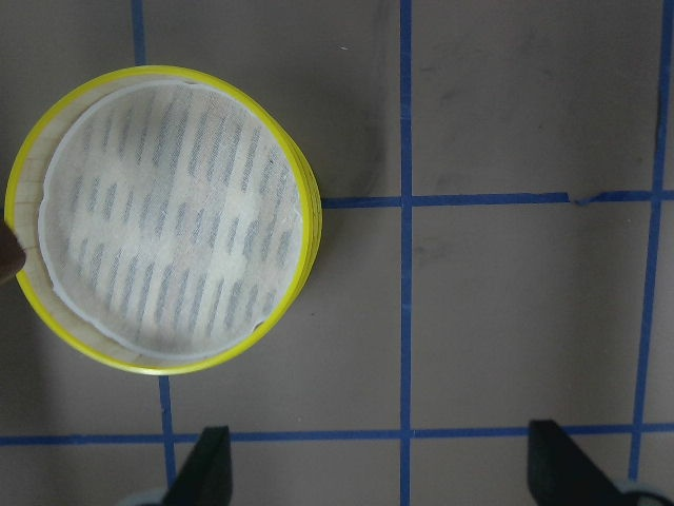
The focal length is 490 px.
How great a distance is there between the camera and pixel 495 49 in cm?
43.3

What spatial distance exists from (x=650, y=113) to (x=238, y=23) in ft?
1.241

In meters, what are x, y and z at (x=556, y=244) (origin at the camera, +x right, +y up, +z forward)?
(0.206, 0.010, 0.460)

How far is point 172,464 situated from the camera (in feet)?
1.644

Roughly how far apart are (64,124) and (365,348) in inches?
12.50

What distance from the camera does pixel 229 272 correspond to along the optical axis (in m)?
0.374

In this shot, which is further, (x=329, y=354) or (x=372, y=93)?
(x=329, y=354)

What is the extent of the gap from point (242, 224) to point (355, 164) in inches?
5.29

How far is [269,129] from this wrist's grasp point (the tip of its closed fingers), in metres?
0.224

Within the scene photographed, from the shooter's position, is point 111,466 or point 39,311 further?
point 111,466

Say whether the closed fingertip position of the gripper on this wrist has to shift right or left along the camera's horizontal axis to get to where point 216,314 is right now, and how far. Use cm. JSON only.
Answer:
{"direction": "left", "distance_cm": 10.6}

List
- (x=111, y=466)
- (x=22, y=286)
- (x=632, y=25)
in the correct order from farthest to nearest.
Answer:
(x=111, y=466) > (x=632, y=25) > (x=22, y=286)

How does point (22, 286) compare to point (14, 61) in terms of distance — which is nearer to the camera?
point (22, 286)

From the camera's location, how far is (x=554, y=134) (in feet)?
1.457

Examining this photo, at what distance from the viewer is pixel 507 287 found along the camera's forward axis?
18.41 inches

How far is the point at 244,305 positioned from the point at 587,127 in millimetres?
342

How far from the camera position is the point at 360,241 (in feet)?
1.518

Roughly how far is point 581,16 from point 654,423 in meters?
0.397

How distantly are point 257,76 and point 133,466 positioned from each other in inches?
16.03

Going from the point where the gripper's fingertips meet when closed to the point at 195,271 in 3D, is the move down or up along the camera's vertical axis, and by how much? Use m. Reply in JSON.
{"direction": "up", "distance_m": 0.045}

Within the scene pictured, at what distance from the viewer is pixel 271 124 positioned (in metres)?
0.322

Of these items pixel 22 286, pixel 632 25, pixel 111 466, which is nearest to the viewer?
pixel 22 286

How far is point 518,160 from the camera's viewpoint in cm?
44.8

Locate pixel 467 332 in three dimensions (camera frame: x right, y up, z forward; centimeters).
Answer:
(12.5, -7.6, 47.6)

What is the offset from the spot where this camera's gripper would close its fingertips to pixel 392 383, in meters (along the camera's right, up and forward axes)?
(0.041, -0.069, 0.325)

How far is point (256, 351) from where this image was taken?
0.481m

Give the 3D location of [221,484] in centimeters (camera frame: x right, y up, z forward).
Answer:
(-3.2, -6.3, 13.5)
